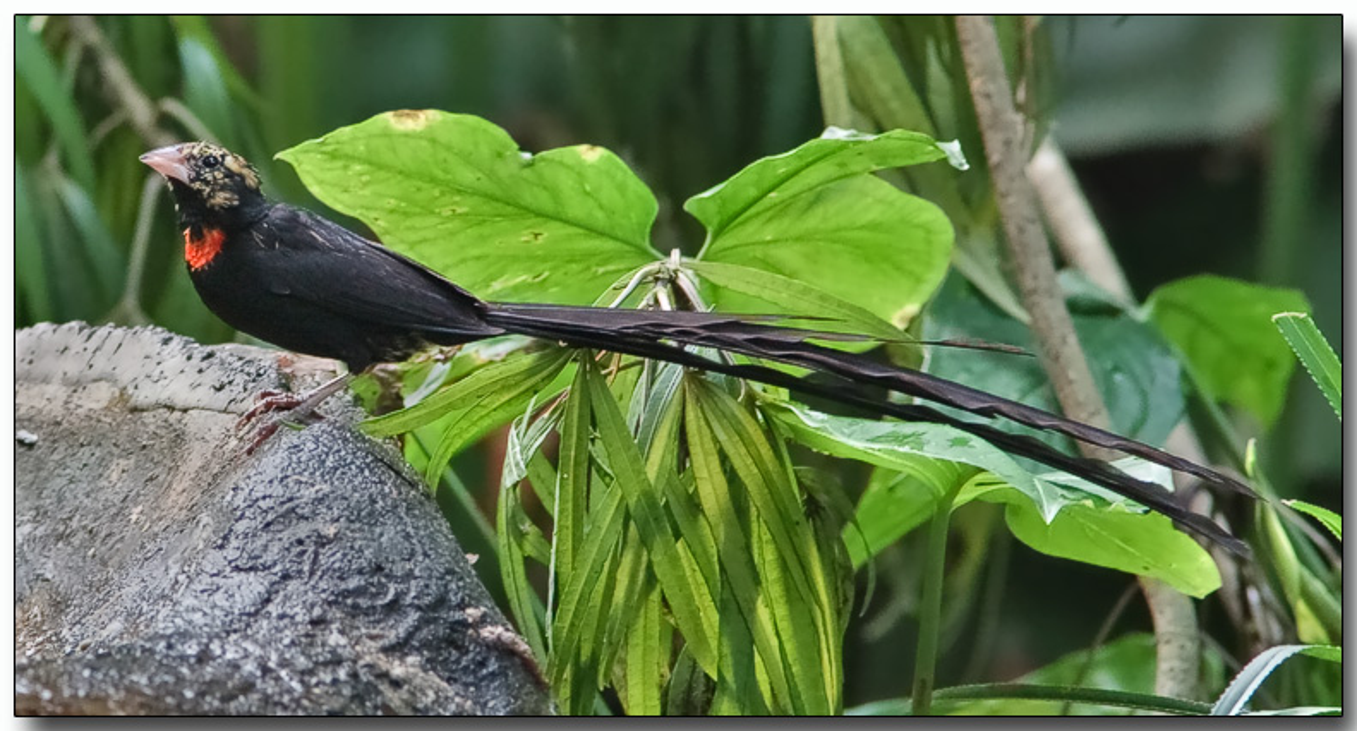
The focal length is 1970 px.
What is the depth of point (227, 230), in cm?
58.6
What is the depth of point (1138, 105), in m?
0.802
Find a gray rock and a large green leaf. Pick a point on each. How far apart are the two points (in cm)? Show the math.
Gray rock: at (230, 549), depth ≈ 52.8 cm
Large green leaf: at (1006, 483), depth ≈ 55.4 cm
Difference across the image ≈ 21.3 cm
Depth difference = 55.4 − 52.8 = 2.6 cm
Distance = √(difference across the image² + depth difference²) = √(21.3² + 2.6²) = 21.5 cm
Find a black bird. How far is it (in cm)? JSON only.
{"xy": [424, 306], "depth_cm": 57.4}
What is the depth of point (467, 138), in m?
0.600
